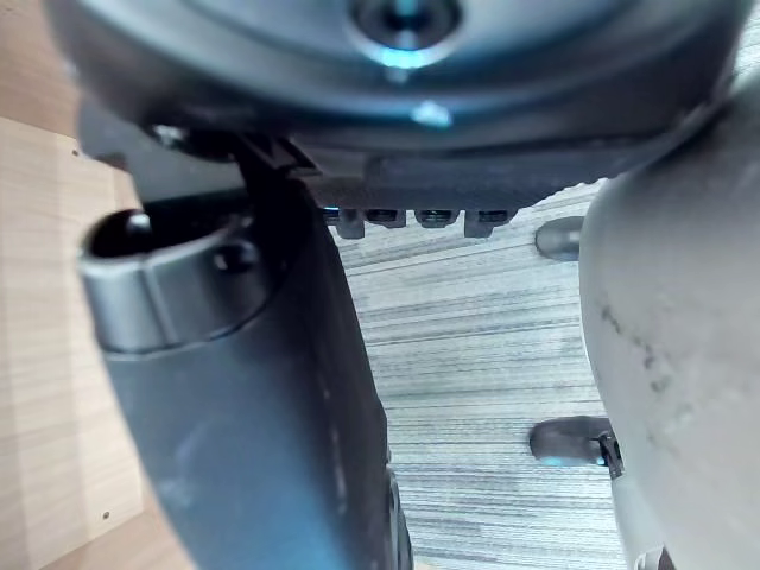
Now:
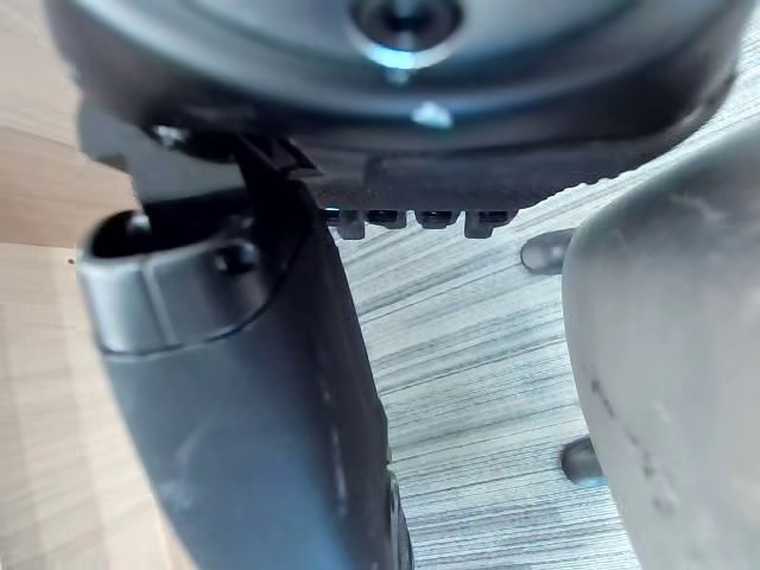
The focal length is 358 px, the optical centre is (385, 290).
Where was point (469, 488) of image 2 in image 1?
[437, 446]
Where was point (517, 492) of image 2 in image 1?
[481, 457]
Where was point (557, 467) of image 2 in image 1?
[524, 441]
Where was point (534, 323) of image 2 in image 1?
[533, 305]
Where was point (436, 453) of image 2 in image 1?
[411, 409]
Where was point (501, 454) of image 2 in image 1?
[473, 420]
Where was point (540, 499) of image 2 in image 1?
[502, 467]
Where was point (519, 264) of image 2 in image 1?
[532, 244]
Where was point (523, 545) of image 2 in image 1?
[476, 506]
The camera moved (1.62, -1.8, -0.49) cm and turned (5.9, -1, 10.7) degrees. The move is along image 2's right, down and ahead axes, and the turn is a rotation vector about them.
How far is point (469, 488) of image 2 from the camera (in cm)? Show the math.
Same point in image 1: (437, 446)
Lens distortion: small
Without the rotation = (437, 446) rotated by (-5.9, 1, -10.7) degrees = (479, 479)
Disparity in x = 479 - 469 = 10 px
Pixels from centre = 479 - 385 = 94 px
Depth = (focal length × move right - pixels from centre × move ahead) / disparity = (358 × 1.62 - 94 × (-0.49)) / 10 = (579.96 - (-46.06)) / 10 = 626.02 / 10 = 62.6 cm
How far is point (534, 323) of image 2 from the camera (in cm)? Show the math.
Same point in image 1: (533, 305)
Lens distortion: small
Without the rotation = (533, 305) rotated by (-5.9, 1, -10.7) degrees = (545, 313)
Disparity in x = 545 - 534 = 11 px
Pixels from centre = 545 - 385 = 160 px
Depth = (focal length × move right - pixels from centre × move ahead) / disparity = (358 × 1.62 - 160 × (-0.49)) / 11 = (579.96 - (-78.4)) / 11 = 658.36 / 11 = 59.9 cm
